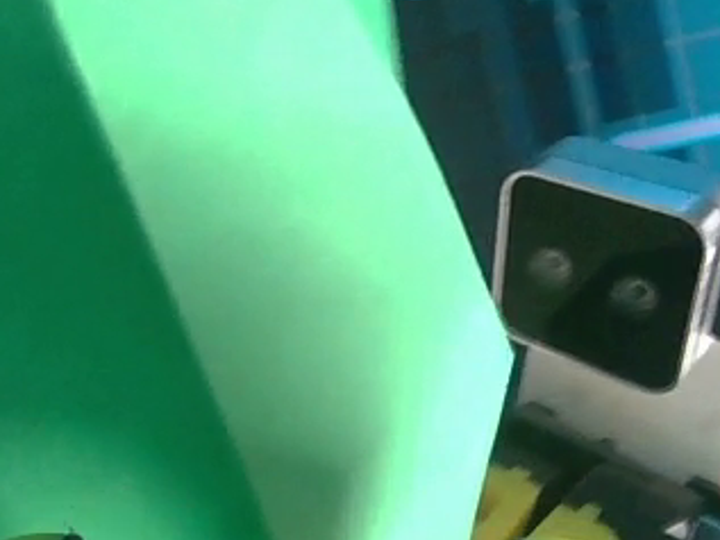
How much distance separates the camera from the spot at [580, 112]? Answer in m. around 0.679 meters
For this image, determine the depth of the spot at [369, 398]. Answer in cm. around 11.9 centimeters
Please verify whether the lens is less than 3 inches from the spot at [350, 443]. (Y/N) N
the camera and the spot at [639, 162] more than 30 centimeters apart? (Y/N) N
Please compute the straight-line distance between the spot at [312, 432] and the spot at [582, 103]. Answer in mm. around 606 millimeters
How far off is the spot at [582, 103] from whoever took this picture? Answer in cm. around 67.7 centimeters
